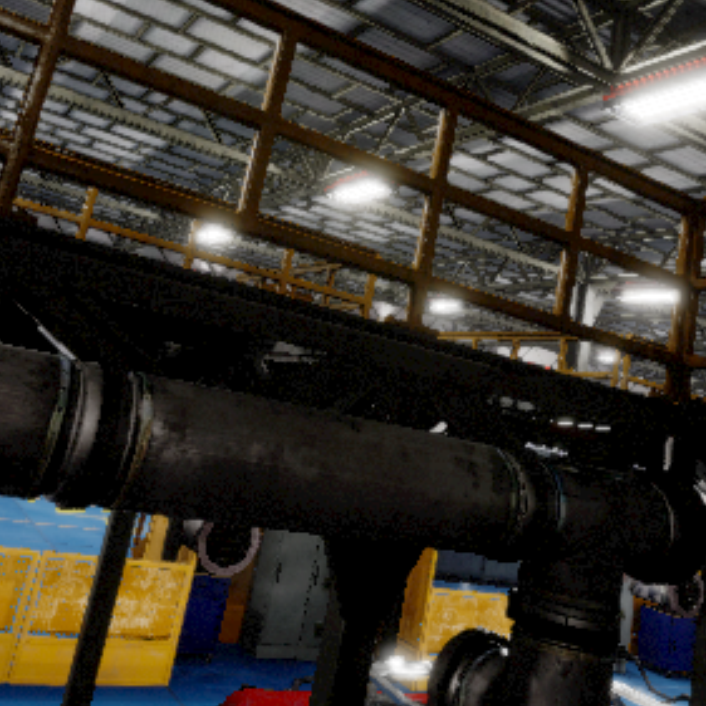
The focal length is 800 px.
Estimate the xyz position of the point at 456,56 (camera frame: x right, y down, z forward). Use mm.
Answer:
(1529, -4402, 11292)

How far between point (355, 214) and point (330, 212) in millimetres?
745

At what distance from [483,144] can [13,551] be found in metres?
10.0

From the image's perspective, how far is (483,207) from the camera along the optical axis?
428cm

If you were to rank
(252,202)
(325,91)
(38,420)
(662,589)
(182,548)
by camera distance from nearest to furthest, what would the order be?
(38,420)
(252,202)
(662,589)
(182,548)
(325,91)

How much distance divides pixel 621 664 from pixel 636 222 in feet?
29.9

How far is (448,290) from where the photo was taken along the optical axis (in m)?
4.17

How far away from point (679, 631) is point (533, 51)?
13.9 m

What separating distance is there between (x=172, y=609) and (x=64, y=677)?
1456 millimetres

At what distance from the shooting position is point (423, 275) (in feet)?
13.4

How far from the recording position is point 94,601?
23.7 feet

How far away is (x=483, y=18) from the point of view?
7.93 meters

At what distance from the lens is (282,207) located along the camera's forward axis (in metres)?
22.2

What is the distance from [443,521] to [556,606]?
884mm

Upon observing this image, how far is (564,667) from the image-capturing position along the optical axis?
3.95 metres

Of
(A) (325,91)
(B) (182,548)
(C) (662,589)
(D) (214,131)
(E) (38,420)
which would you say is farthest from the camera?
(D) (214,131)

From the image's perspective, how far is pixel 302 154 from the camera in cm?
1536

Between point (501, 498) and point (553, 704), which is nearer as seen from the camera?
point (501, 498)

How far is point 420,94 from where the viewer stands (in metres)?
4.09

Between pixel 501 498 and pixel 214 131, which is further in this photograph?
pixel 214 131

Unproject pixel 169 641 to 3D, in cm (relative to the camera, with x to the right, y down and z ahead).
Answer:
(-240, 367, 1136)

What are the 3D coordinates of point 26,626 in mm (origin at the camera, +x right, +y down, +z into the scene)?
(-3932, 3192, 10416)

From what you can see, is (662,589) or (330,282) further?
(662,589)
